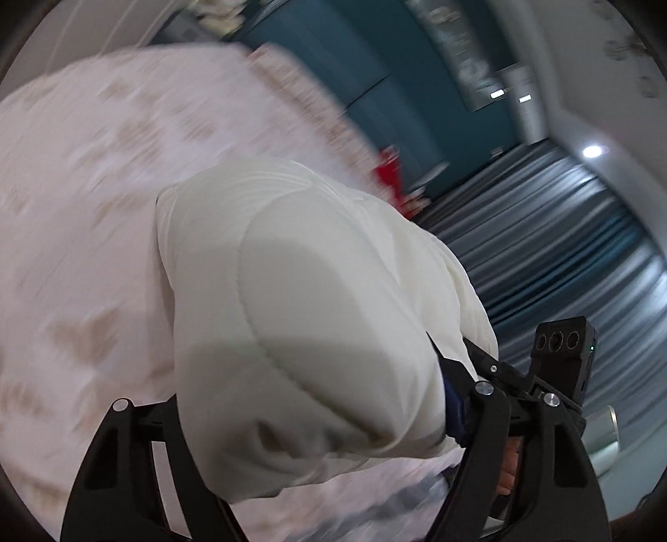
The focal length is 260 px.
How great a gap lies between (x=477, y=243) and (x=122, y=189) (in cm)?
200.6

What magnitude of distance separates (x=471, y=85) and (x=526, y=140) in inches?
28.64

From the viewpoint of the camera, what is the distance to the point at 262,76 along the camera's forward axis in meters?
1.008

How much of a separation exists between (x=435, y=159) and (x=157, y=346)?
7.796 ft

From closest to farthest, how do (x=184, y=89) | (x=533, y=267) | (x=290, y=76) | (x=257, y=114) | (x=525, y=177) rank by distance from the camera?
(x=184, y=89), (x=257, y=114), (x=290, y=76), (x=533, y=267), (x=525, y=177)

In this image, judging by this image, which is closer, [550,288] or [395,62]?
[550,288]

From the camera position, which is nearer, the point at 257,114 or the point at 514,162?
the point at 257,114

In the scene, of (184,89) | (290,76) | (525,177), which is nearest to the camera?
(184,89)

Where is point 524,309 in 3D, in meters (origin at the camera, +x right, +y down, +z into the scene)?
(1.174, 0.241, 1.254)

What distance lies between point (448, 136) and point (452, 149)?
0.131m

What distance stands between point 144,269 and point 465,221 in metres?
2.109

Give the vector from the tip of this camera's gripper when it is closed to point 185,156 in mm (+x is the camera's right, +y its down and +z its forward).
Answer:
(-258, -234, 228)

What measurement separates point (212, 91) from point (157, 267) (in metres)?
0.624

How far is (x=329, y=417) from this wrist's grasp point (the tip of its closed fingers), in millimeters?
66

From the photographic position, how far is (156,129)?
314mm

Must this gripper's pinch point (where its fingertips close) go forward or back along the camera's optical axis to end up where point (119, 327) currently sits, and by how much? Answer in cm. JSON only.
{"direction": "forward", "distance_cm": 3.9}

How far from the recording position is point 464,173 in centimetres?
207.8

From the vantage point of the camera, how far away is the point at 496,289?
1460 mm

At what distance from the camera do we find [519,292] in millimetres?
1324

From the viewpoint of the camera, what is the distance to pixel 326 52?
1237mm

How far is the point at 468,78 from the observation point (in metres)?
1.358

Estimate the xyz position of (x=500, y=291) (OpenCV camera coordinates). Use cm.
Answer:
(109.4, 13.4, 143.6)

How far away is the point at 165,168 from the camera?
30.8 centimetres

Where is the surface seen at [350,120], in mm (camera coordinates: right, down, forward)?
(121, -1089, 1627)

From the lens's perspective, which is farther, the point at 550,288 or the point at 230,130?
the point at 550,288

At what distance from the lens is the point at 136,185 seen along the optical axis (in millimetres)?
249

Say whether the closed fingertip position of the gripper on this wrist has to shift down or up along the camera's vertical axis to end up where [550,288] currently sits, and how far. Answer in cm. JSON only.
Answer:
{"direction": "down", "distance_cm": 7.5}
